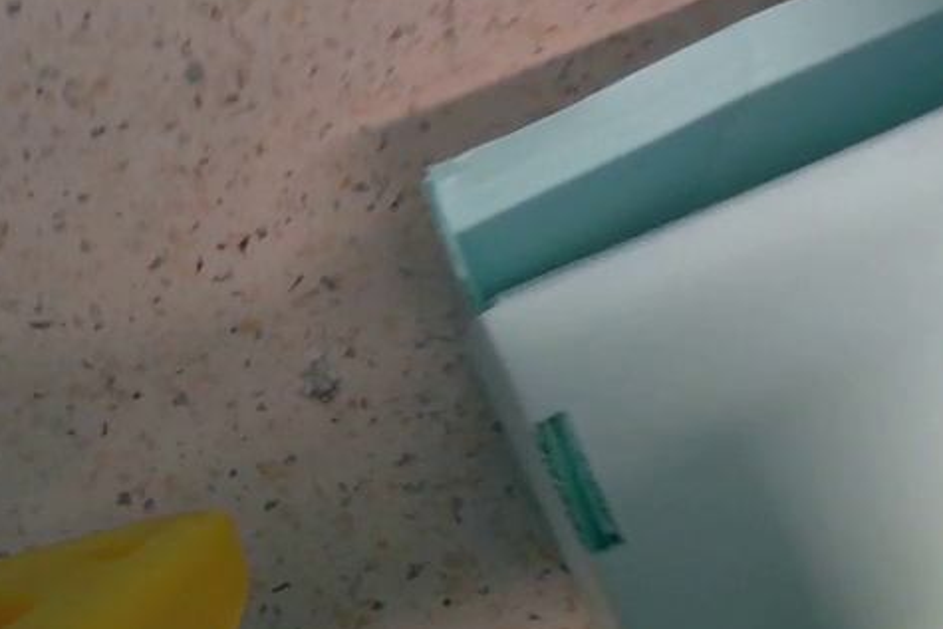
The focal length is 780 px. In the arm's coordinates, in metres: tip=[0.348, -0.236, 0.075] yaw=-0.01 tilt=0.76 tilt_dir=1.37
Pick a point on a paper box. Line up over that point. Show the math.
Paper box: pixel (888, 457)
Where the gripper would land: (582, 549)
Error right in the image ~ 0.047 m
Error up in the image ~ 0.012 m
Image right, in the arm's axes = (cos(yaw), sin(yaw)) = (cos(-0.01), sin(-0.01)) = (1.000, -0.010)
Image up, in the arm's axes = (-sin(yaw), cos(yaw)) = (0.010, 1.000)
Move = error right * image right + error up * image up = 0.047 * (1.000, -0.010) + 0.012 * (0.010, 1.000) = (0.047, 0.012) m
New position = tip + move = (0.348, -0.236) + (0.047, 0.012) = (0.395, -0.224) m
Length of the move = sqrt(0.047**2 + 0.012**2) = 0.049 m
Lined up before the move (within 0.02 m)? 0.049 >= 0.02, so no
